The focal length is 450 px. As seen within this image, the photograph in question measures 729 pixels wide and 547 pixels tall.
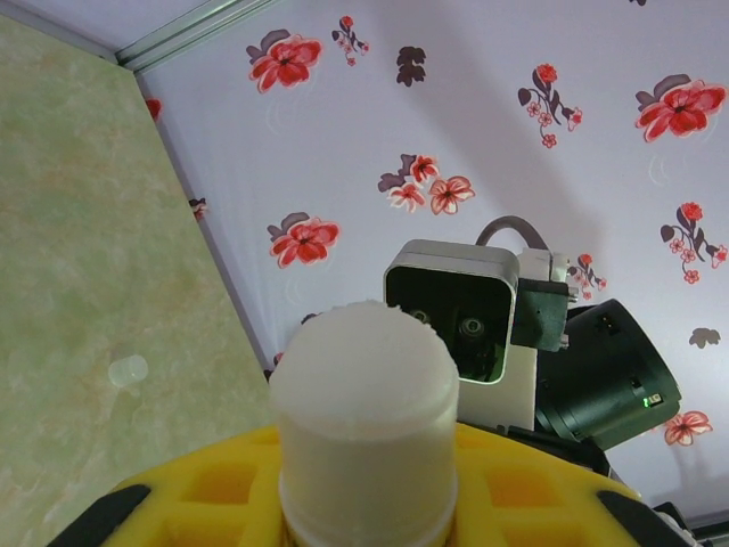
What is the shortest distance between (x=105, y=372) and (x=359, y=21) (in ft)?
1.896

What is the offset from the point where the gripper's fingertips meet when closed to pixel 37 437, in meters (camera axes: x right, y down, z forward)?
(-0.255, 0.097, 0.248)

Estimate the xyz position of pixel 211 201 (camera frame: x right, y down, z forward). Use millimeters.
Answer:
(-253, -119, 738)

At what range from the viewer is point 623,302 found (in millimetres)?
683

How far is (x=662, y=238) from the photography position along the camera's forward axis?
661 millimetres

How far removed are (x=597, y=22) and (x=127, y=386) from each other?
0.755 meters

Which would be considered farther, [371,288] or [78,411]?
[371,288]

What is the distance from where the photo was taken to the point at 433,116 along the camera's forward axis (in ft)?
2.208

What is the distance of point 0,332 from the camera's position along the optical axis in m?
0.346

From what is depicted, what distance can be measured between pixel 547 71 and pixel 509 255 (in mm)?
611

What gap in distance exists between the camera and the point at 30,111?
45.4 centimetres

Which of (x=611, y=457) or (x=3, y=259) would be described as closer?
(x=3, y=259)

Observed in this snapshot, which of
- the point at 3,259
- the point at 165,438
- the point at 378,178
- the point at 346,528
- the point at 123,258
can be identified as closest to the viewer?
the point at 346,528

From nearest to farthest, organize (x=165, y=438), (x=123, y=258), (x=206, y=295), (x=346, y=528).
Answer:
(x=346, y=528) → (x=165, y=438) → (x=123, y=258) → (x=206, y=295)

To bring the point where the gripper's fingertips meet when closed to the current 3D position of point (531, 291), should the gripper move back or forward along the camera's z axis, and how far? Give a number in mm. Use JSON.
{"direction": "forward", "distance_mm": 48}

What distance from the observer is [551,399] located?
0.693ft

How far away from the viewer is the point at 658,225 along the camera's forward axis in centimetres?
65.8

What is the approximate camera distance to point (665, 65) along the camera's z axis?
623 mm

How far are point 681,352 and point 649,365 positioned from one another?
1.990 ft

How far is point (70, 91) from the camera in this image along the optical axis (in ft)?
1.717

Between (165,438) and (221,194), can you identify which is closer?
(165,438)

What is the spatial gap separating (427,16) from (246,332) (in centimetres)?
55.9

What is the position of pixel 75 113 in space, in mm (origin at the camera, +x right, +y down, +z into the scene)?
(-338, -187, 518)

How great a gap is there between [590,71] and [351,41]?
350 mm

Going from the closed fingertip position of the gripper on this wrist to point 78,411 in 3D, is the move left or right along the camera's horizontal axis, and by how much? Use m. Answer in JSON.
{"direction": "left", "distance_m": 0.249}

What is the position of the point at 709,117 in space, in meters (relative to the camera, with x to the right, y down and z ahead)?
(0.487, -0.219, 0.627)

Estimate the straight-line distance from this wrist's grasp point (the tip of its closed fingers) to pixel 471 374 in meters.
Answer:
0.069
